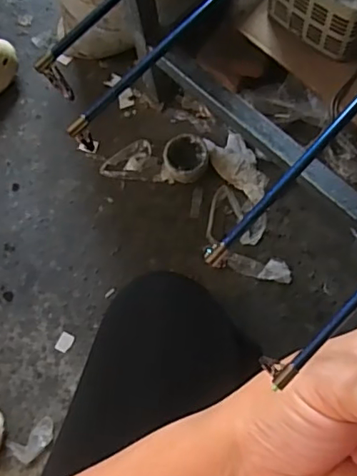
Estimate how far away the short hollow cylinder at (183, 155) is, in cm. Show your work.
Edges: (185, 133), (185, 183)
True size ≈ 9.8 cm
Size in pixels = 183 − 133 = 50 px
Focal length ≈ 540 px
Depth = focal length × true size / size in pixels = 540 × 9.8 / 50 = 105.8 cm
